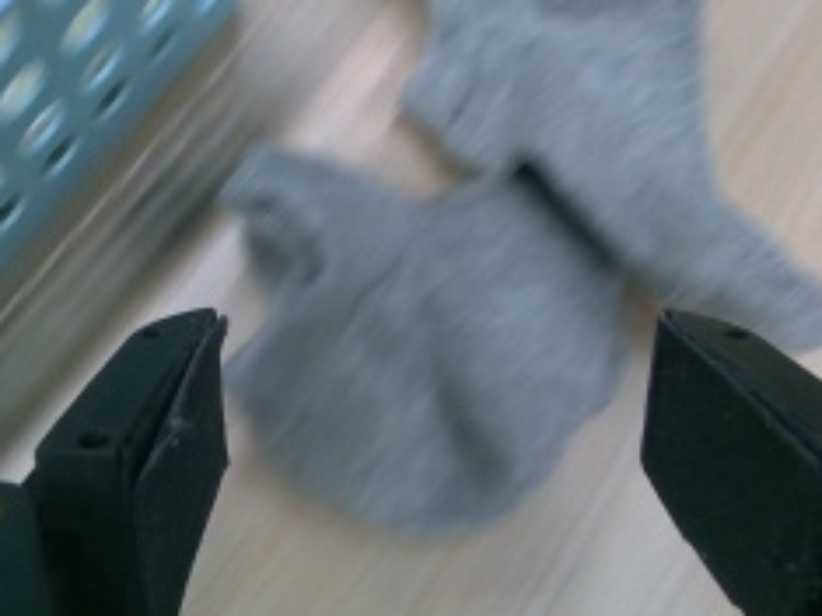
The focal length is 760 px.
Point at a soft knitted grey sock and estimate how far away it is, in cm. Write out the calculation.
Pixel: (424, 372)
Opposite edges: (398, 522), (430, 202)
Apparent size = √((430 − 398)² + (522 − 202)²) = 322 px
Physical size ≈ 6.4 cm
Distance = focal length × physical size / apparent size = 760 × 6.4 / 322 = 15.1 cm
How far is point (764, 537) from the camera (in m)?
0.08
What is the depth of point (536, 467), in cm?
15.0
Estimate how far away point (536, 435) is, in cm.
14.7
